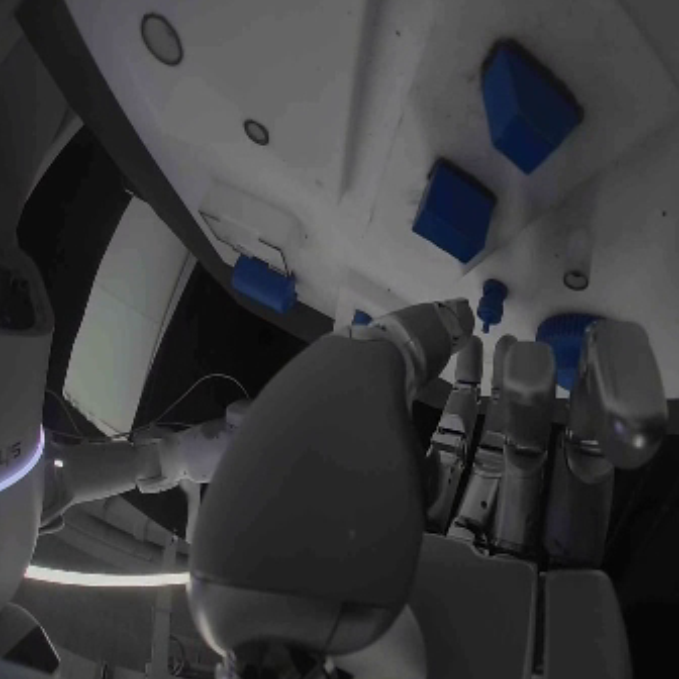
Input: Is the separation between the small blue peg at (490, 306) and the camera under 30 cm?
A: No
B: Yes
Output: B
Input: What's the distance to the spot at (164, 479) from the camera position?
A: 48.9 cm
B: 102.9 cm
C: 216.5 cm
Output: A
Input: Checking: how far is the small blue peg at (490, 306) from the spot at (164, 479)?
A: 41.6 cm
B: 62.0 cm
Output: B
Input: Distance of the spot at (162, 298) relative to the spot at (502, 281)?
A: 553.8 cm
B: 106.0 cm
C: 183.9 cm
D: 319.1 cm
Output: C
Input: For the log: distance between the spot at (184, 348) and the spot at (399, 197)?
A: 78.6 cm
B: 163.5 cm
Output: B
